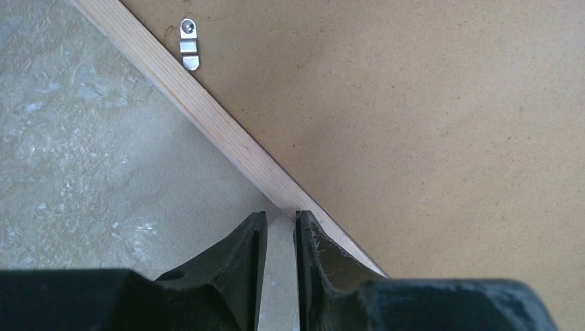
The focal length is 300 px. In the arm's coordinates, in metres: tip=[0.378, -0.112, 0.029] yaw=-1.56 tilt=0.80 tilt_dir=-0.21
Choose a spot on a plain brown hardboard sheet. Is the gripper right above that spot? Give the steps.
Plain brown hardboard sheet: pixel (409, 100)
Going straight down, the gripper lands at: (279, 216)
Error right in the picture ≈ 0.072 m
Error up in the picture ≈ 0.061 m
Picture right, in the arm's axes = (cos(yaw), sin(yaw)) = (cos(-1.56), sin(-1.56)) = (0.011, -1.000)
Picture up, in the arm's axes = (-sin(yaw), cos(yaw)) = (1.000, 0.011)
Move = error right × picture right + error up × picture up = 0.072 × (0.011, -1.000) + 0.061 × (1.000, 0.011) = (0.062, -0.071) m
New position = tip + move = (0.378, -0.112) + (0.062, -0.071) = (0.440, -0.183) m
Distance to move = √(0.062² + (-0.071)²) = 0.094 m
Lined up (within 0.02 m)? 0.094 ≥ 0.02, so no
